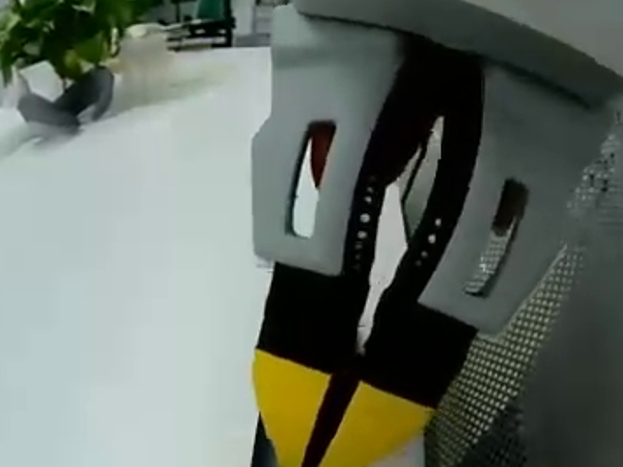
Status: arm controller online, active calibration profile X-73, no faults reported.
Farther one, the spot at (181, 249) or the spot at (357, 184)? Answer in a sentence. My answer is the spot at (181, 249).
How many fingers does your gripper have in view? Two fingers
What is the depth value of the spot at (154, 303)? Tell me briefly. Around 7.6 inches.
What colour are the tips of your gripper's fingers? The tips of my gripper's fingers are yellow.
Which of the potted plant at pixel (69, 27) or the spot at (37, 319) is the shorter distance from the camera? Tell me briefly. Should be the spot at (37, 319).
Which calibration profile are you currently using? X-73
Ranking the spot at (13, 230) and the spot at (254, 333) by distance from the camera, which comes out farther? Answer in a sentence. The spot at (13, 230) is more distant.
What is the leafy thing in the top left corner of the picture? A green plant
